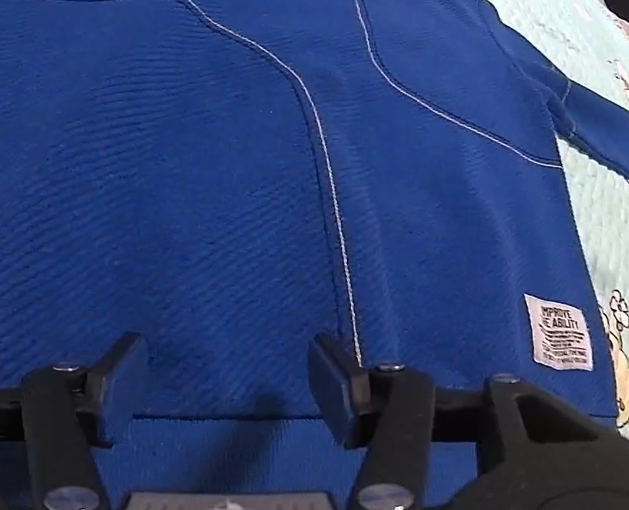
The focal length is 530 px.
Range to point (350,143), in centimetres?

The image puts point (350,143) at a depth of 27.5 cm.

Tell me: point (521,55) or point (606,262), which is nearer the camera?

Of point (521,55) and point (606,262), the camera is closer to point (606,262).

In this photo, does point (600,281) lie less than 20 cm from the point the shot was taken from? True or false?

False.

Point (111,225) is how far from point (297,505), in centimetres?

Point (297,505) and point (111,225) are 14.1 cm apart.

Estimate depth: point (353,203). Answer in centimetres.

From where the picture was taken, point (353,203) is about 25.4 cm away.

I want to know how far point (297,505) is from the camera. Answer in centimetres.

Seen from the camera, point (297,505) lies at a depth of 6.4 cm.

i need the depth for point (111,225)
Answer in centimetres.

Point (111,225) is at a depth of 17.8 cm.

